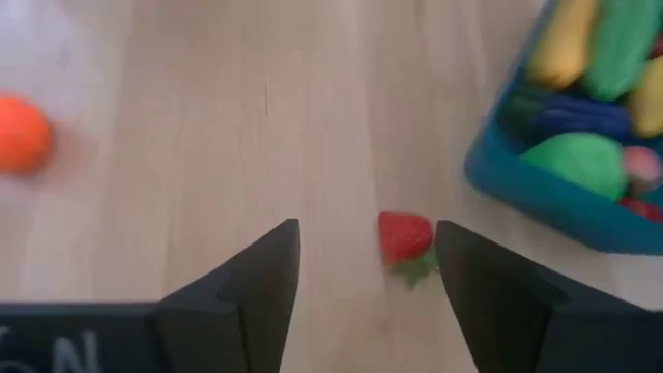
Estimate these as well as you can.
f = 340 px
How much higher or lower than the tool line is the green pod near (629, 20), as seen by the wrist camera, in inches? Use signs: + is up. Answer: +3.1
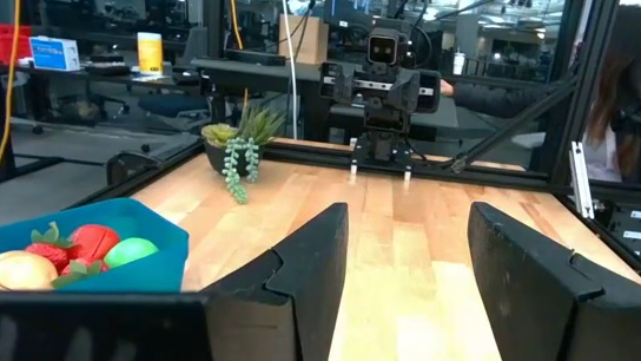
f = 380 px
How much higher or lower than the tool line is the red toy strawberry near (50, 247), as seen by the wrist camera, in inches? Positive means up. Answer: -5.2
